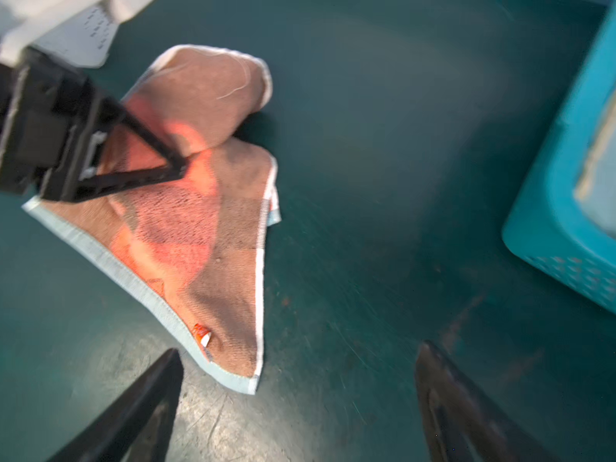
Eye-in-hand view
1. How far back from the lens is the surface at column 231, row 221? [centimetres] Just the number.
24
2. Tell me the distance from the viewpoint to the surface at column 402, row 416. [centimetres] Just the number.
21
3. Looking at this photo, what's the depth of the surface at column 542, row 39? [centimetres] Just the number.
29
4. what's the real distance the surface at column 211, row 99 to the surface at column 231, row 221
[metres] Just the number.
0.10
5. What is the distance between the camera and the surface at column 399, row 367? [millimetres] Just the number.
220
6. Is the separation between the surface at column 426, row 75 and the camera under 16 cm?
No.
